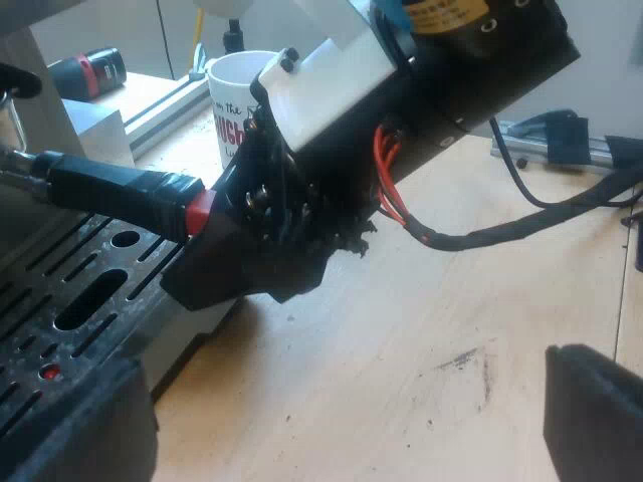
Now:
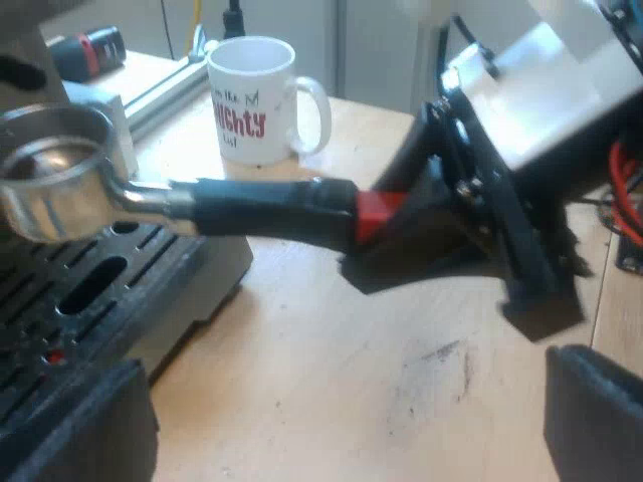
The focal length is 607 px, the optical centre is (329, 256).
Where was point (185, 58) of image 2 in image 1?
[185, 76]
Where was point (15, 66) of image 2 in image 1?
[7, 69]
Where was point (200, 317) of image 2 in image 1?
[204, 330]
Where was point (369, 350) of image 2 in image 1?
[382, 361]
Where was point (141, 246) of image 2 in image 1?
[142, 258]
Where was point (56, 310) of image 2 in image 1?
[53, 325]
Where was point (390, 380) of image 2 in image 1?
[405, 390]
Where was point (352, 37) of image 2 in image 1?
hidden
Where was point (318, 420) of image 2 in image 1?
[331, 434]
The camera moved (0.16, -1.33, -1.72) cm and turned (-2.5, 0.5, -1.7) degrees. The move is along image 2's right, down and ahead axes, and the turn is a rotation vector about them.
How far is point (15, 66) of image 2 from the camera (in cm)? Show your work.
Match in image 1: (7, 69)
Lens distortion: small
Without the rotation = (7, 69) rotated by (2.5, -0.5, 1.7) degrees = (1, 29)
Shift in y = 29 - 66 = -37 px
Pixels from centre = 29 - 256 = -227 px
Depth = (focal length * move down - pixels from centre * move ahead) / shift = (607 * (-1.33) - (-227) * (-1.72)) / (-37) = (-807.31 - 390.44) / (-37) = -1197.75 / (-37) = 32.4 cm
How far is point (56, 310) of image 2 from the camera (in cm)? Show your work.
Match in image 1: (53, 325)
Lens distortion: small
Without the rotation = (53, 325) rotated by (2.5, -0.5, 1.7) degrees = (46, 290)
Shift in y = 290 - 310 = -20 px
Pixels from centre = 290 - 256 = 34 px
Depth = (focal length * move down - pixels from centre * move ahead) / shift = (607 * (-1.33) - 34 * (-1.72)) / (-20) = (-807.31 - (-58.48)) / (-20) = -748.83 / (-20) = 37.4 cm
